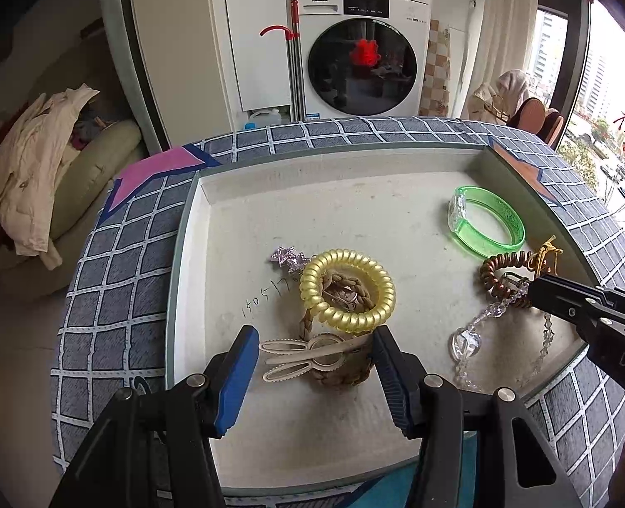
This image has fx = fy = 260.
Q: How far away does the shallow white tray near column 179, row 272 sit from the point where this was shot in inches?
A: approximately 5.2 inches
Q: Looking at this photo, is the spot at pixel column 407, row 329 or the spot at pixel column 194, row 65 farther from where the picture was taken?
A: the spot at pixel column 194, row 65
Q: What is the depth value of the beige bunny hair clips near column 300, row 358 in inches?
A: approximately 4.7 inches
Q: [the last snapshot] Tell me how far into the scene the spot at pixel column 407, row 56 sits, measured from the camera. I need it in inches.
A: approximately 33.1 inches
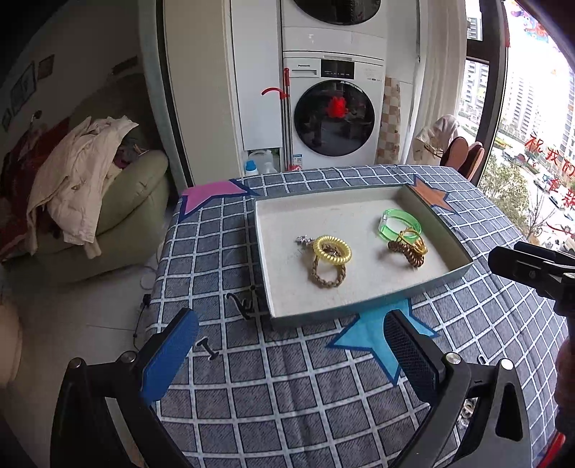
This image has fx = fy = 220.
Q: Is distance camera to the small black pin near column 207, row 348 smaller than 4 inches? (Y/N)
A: N
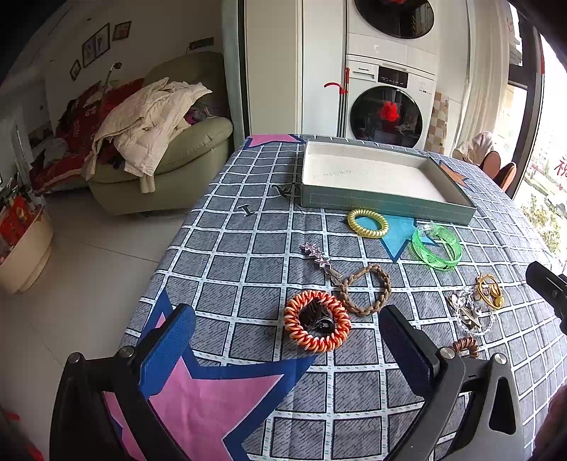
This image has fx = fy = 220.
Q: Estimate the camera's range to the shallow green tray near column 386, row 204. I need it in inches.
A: approximately 10.9 inches
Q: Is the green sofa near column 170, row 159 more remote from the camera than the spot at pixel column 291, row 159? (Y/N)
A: Y
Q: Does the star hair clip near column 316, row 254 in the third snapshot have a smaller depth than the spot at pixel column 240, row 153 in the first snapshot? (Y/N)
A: Y
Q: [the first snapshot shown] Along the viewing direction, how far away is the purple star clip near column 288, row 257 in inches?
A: approximately 6.5 inches
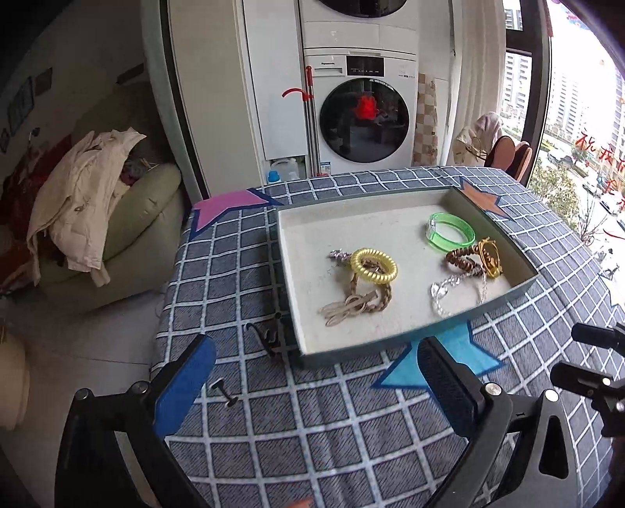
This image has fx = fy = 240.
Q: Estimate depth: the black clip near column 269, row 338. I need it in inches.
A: approximately 8.7 inches
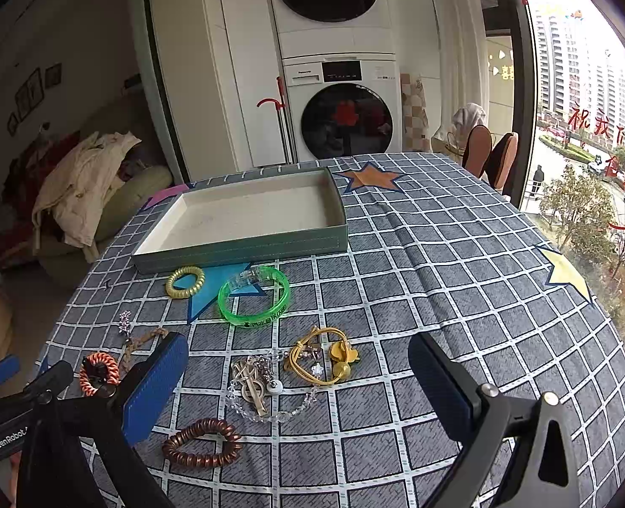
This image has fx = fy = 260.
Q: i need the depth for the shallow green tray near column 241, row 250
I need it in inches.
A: approximately 11.8 inches
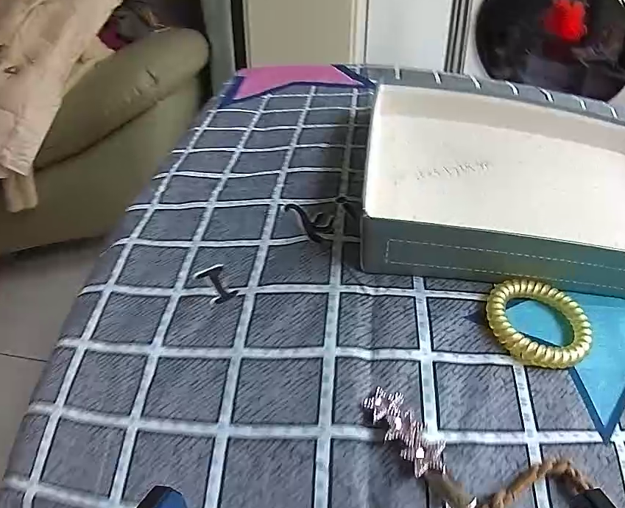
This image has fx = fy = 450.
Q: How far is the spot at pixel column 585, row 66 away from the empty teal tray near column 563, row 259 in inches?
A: approximately 49.4 inches
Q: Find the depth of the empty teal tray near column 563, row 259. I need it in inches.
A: approximately 8.1 inches
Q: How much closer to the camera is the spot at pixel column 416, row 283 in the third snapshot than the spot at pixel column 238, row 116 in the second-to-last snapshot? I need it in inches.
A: 39.5 inches
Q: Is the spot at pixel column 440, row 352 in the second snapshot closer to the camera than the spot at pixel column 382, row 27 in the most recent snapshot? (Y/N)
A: Y
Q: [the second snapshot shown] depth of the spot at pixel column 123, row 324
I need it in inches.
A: approximately 30.4 inches
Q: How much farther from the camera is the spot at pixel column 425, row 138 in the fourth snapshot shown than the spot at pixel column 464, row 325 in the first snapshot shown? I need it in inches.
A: 42.5 inches
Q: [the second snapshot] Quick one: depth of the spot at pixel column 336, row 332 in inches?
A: approximately 8.9 inches
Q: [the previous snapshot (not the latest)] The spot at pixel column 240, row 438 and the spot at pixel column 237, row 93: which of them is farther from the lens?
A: the spot at pixel column 237, row 93
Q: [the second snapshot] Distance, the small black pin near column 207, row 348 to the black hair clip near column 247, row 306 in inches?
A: approximately 2.7 inches
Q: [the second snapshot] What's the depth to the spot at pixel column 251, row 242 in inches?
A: approximately 13.0 inches
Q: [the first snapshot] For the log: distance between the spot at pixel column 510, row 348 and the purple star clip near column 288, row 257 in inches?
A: approximately 6.2 inches
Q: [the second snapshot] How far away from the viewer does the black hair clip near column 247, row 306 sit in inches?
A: approximately 9.9 inches
